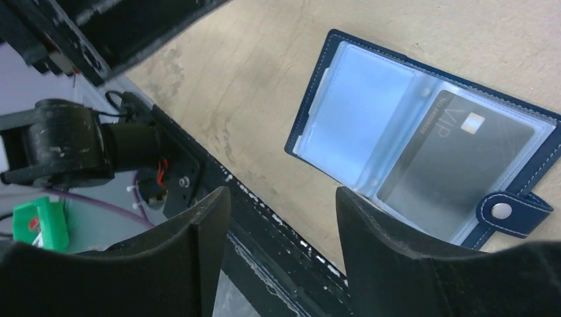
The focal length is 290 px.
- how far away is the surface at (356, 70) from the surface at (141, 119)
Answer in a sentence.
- The distance from the surface at (141, 119) to the surface at (356, 70) is 32.2 centimetres.
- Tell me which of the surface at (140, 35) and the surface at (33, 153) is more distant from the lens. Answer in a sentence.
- Comparing the surface at (140, 35) with the surface at (33, 153), the object at greater depth is the surface at (33, 153).
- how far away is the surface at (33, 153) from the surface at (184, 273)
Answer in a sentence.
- The surface at (33, 153) lies at a distance from the surface at (184, 273) of about 27.3 centimetres.
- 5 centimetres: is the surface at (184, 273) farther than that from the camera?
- Yes.
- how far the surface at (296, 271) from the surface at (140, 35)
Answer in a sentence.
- The straight-line distance between the surface at (296, 271) and the surface at (140, 35) is 23.1 centimetres.
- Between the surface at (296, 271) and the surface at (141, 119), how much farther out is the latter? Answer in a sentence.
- The surface at (141, 119) is farther from the camera than the surface at (296, 271) by 12.6 centimetres.
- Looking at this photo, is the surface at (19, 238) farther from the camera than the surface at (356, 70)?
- Yes.
